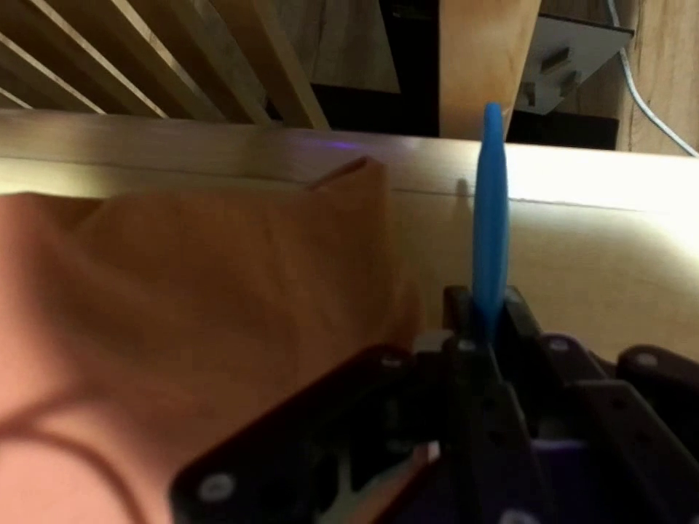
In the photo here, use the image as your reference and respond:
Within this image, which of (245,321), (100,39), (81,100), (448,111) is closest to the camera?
(245,321)

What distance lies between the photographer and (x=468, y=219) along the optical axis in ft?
0.678

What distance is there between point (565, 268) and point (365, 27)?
3.185 ft

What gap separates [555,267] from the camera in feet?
0.656

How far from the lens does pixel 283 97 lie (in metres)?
0.308

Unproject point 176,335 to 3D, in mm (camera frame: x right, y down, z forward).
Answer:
(-57, 25, 182)

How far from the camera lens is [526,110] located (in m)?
0.870

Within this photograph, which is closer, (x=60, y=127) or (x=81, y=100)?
(x=60, y=127)

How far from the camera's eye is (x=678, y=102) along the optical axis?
94.1 centimetres

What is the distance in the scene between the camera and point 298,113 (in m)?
0.323

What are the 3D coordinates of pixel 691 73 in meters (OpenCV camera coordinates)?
(0.628, -0.346, 0.946)

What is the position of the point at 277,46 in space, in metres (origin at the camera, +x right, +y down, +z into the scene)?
(-0.034, -0.103, 0.260)

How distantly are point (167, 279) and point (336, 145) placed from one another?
86 millimetres

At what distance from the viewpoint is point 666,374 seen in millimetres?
110

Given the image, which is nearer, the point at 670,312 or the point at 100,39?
the point at 670,312

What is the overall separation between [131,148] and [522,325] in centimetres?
17.8

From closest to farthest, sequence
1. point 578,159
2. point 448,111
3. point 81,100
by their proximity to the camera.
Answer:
point 578,159 < point 448,111 < point 81,100

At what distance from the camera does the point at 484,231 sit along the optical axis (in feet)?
0.481

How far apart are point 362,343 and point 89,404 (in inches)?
3.62

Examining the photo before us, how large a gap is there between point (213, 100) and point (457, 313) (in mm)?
248

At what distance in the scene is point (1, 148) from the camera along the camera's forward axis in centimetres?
24.2

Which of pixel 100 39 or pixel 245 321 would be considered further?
pixel 100 39

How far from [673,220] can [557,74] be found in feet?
2.031
